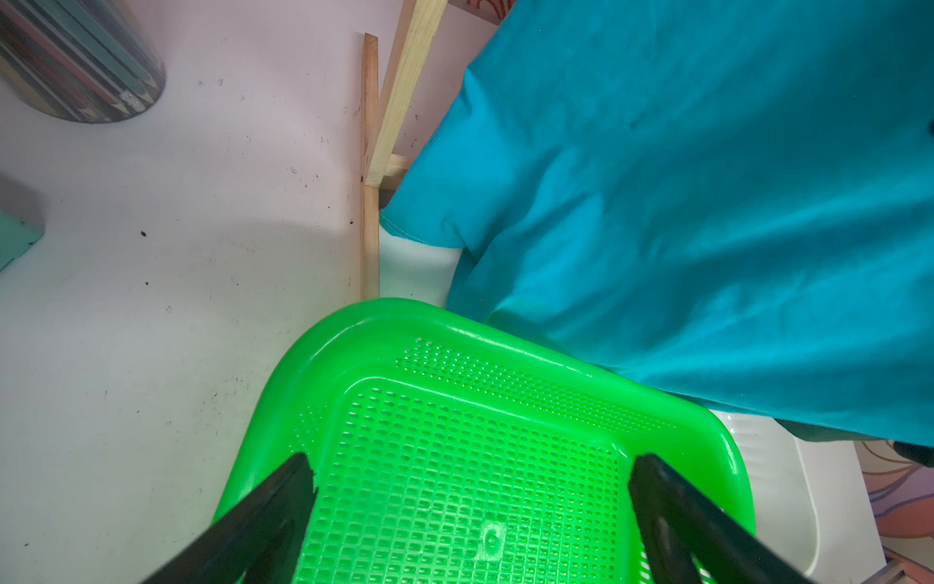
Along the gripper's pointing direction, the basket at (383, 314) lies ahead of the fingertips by 9.3 cm.
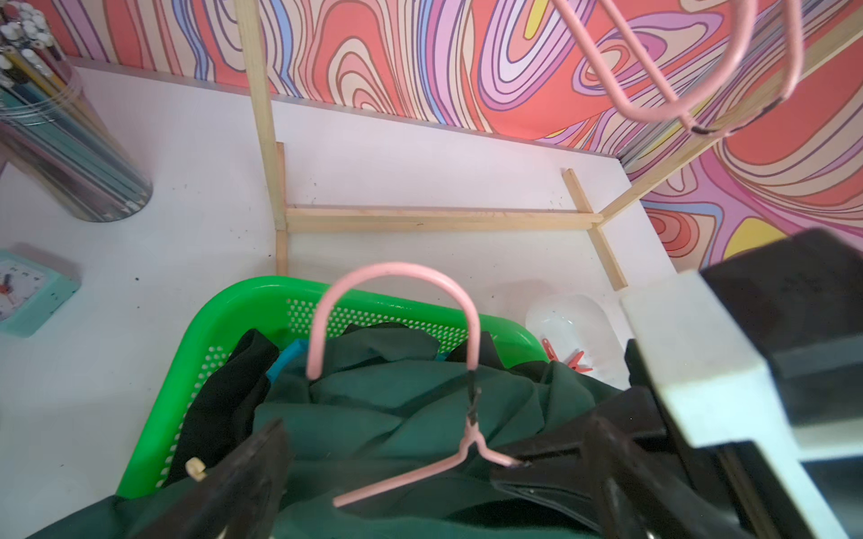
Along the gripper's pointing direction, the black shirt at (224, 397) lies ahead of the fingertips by 12.8 cm.
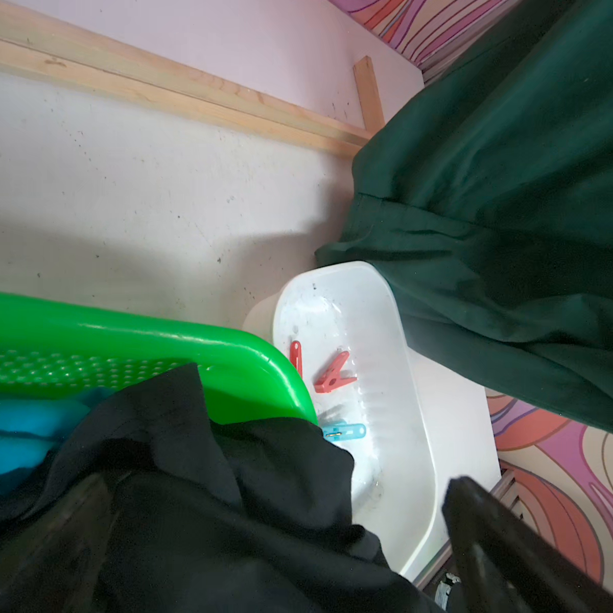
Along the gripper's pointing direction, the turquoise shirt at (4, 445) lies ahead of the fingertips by 4.8 cm.
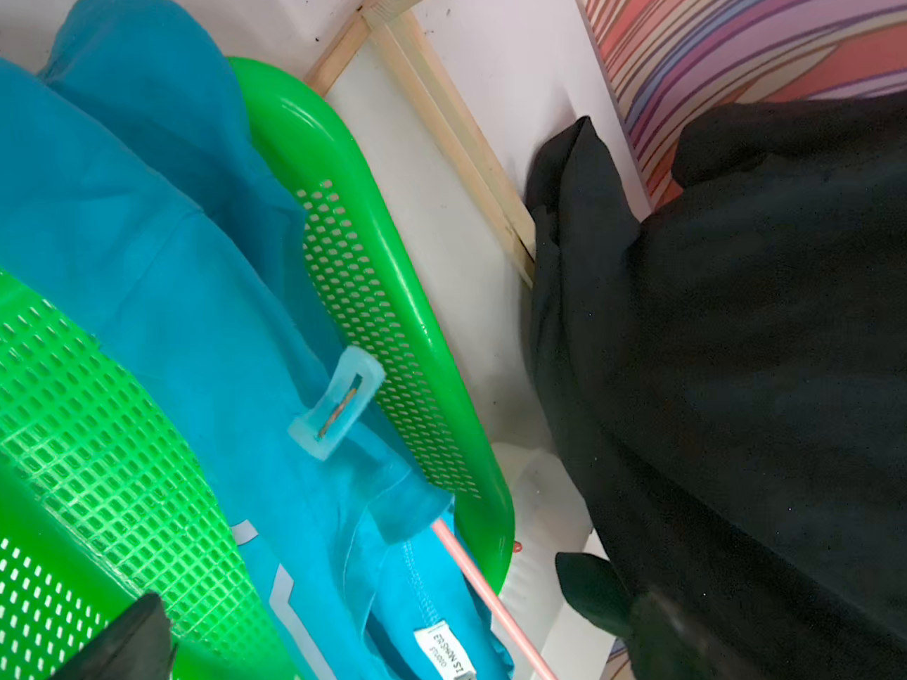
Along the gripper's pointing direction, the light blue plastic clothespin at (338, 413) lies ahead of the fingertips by 8.2 cm.
